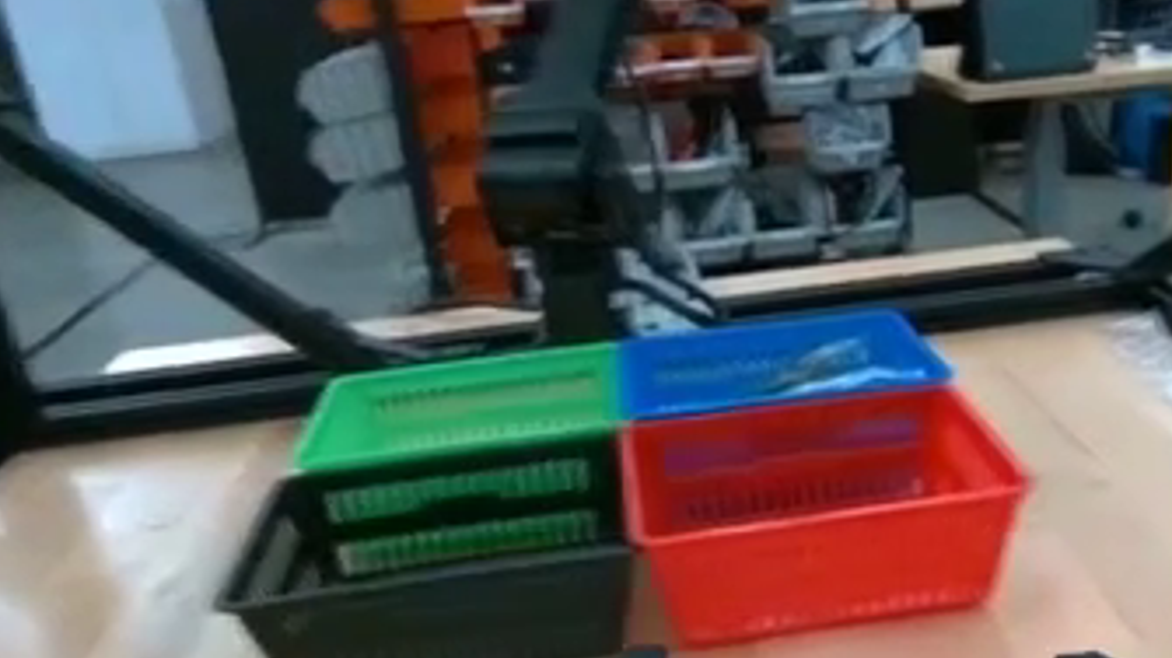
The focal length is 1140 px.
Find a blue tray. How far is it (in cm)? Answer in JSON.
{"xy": [830, 355], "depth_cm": 55.4}
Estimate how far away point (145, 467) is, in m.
0.654
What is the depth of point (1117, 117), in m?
3.611
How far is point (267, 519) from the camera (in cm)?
46.3
